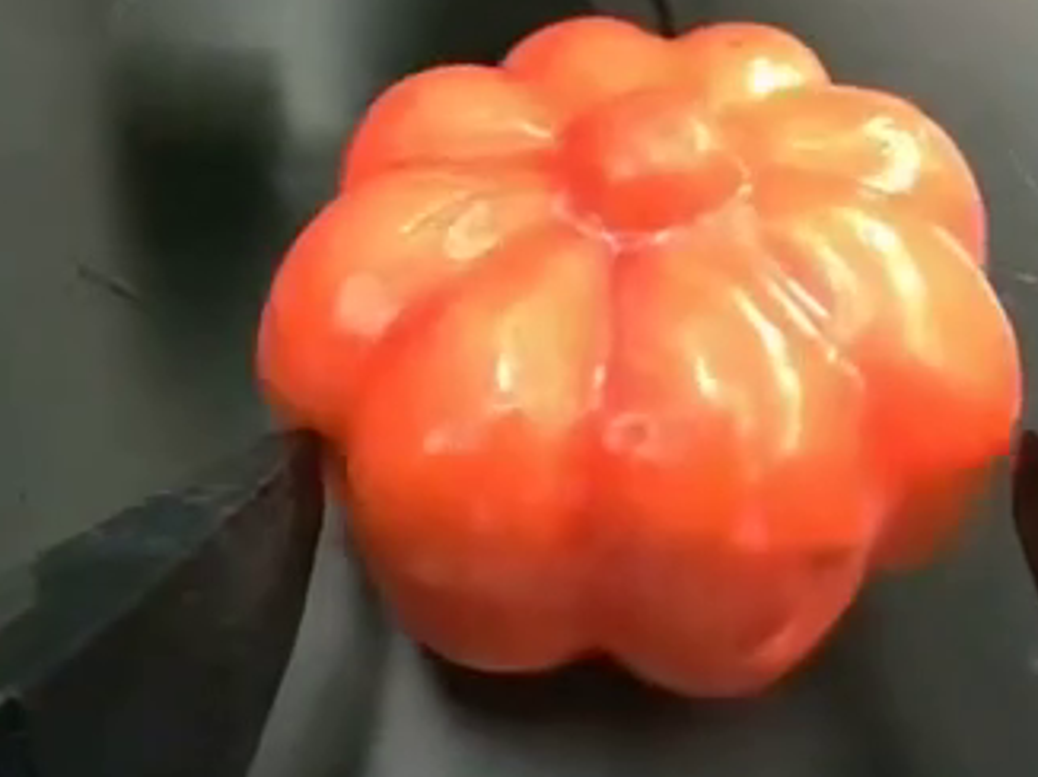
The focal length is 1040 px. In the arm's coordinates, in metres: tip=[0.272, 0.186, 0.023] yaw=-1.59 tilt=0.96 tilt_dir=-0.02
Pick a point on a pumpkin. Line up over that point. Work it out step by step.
Pumpkin: at (651, 348)
Going straight down, the gripper lands at: (698, 481)
Offset right in the image: about -0.005 m
Offset up in the image: about 0.009 m
Image right, in the arm's axes = (cos(yaw), sin(yaw)) = (cos(-1.59), sin(-1.59)) = (-0.019, -1.000)
Image up, in the arm's axes = (-sin(yaw), cos(yaw)) = (1.000, -0.019)
Move = offset right * image right + offset up * image up = -0.005 * (-0.019, -1.000) + 0.009 * (1.000, -0.019) = (0.009, 0.005) m
Goal = tip + move = (0.272, 0.186) + (0.009, 0.005) = (0.281, 0.191) m
Distance to move = sqrt(0.009^2 + 0.005^2) = 0.010 m
Lined up before moving (within 0.02 m)? 0.010 < 0.02, so yes
